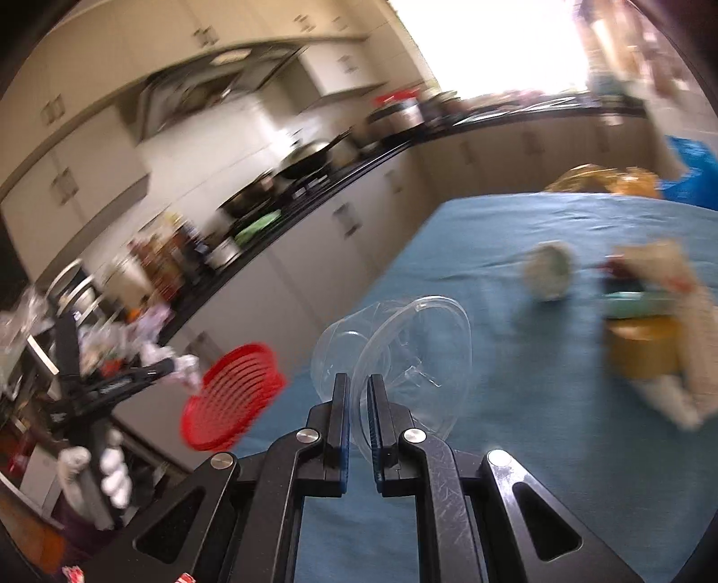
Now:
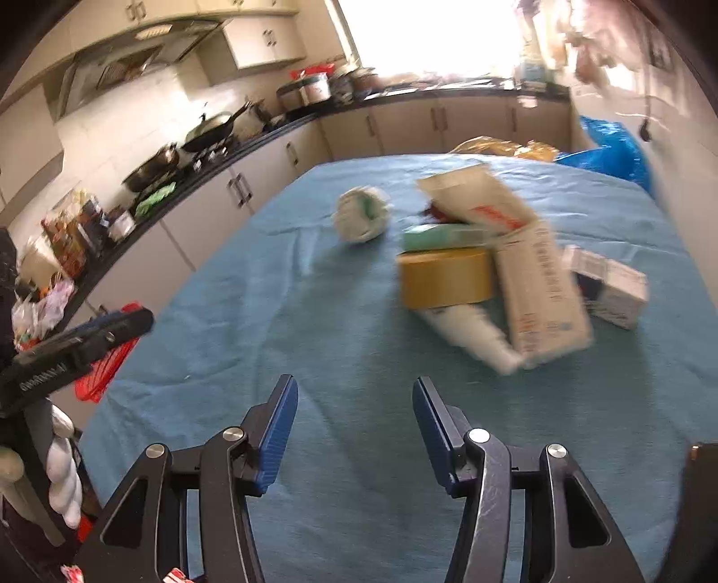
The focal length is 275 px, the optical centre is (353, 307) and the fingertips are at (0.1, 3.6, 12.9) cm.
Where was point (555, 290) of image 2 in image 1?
[715, 355]
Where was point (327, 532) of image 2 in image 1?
out of view
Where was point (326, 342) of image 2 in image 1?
[548, 412]
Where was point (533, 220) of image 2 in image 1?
[695, 285]
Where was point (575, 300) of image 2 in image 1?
out of view
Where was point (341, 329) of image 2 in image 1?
[560, 398]
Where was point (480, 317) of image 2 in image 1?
[675, 384]
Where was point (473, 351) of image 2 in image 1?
[666, 414]
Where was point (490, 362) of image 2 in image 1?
[676, 422]
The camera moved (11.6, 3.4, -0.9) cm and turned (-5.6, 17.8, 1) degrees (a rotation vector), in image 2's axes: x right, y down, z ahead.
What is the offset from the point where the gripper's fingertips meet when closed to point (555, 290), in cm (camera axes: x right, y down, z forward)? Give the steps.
Same point in image 1: (715, 355)
Lens distortion: too large to triangulate
Depth ≈ 14.8 cm
Right of the camera ≈ 13.6 cm
Down from the camera ≈ -1.2 cm
Offset = (right, down, depth) - fingertips = (13.6, -1.2, 14.8) - (0.1, 3.6, 12.9) = (13.5, -4.8, 1.9) cm
Between the fingers? no
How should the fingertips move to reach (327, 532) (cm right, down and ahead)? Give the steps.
Same point in image 1: out of view, so can't triangulate
Depth ≈ 11.6 cm
Right of the camera ≈ -1.5 cm
Down from the camera ≈ 12.7 cm
Offset = (right, down, depth) - fingertips = (-1.5, 12.7, 11.6) - (0.1, 3.6, 12.9) = (-1.6, 9.1, -1.3) cm
Between the fingers? no
